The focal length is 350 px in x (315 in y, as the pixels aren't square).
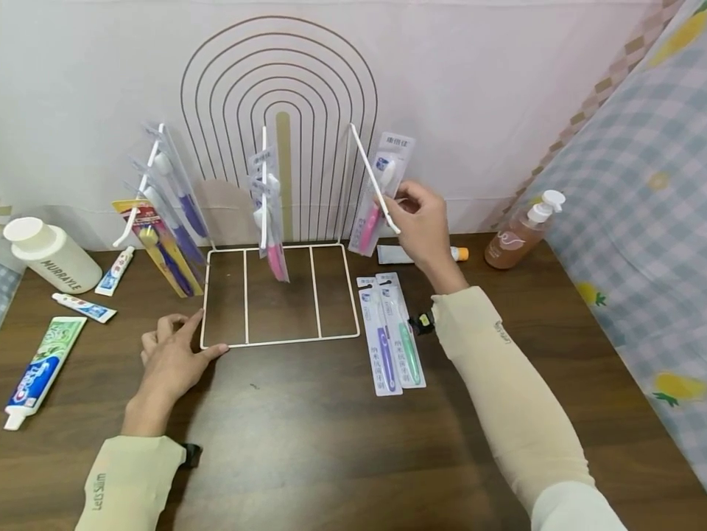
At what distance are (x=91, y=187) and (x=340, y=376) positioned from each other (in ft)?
1.598

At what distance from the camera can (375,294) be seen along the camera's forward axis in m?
0.635

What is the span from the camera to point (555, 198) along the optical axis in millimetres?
566

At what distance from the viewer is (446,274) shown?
0.431 metres

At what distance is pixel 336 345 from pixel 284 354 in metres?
0.085

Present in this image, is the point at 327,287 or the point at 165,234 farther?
the point at 327,287

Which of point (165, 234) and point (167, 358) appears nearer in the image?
point (165, 234)

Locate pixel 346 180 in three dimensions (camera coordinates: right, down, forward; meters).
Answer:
(-0.012, -0.148, 0.552)

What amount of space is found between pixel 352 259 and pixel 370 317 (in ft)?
0.445

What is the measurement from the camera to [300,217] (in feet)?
2.056

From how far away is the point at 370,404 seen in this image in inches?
20.70

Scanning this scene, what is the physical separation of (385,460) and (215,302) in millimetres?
374

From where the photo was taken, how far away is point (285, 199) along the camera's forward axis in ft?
1.899

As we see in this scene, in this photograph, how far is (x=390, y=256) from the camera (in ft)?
2.255

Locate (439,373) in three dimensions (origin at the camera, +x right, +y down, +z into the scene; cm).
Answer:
(13.7, 18.9, 57.0)

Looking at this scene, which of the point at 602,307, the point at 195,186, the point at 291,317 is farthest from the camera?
the point at 602,307

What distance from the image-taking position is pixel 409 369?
56.1 cm

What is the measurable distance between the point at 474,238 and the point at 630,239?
0.246m

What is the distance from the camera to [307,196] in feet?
1.891

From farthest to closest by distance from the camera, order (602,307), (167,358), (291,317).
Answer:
(602,307)
(291,317)
(167,358)

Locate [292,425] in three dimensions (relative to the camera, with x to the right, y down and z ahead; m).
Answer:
(-0.086, 0.249, 0.489)

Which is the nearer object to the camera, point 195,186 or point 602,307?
point 195,186

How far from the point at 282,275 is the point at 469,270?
39.4cm
